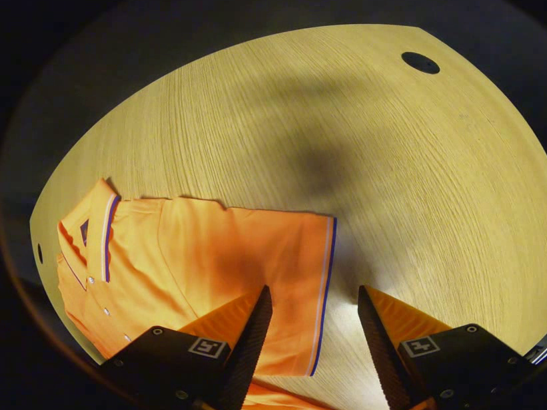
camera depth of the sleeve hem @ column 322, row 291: 14 centimeters
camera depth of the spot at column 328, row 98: 17 centimeters
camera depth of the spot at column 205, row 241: 16 centimeters
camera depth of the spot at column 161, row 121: 20 centimeters
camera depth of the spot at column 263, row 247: 15 centimeters
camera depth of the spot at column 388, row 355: 6 centimeters
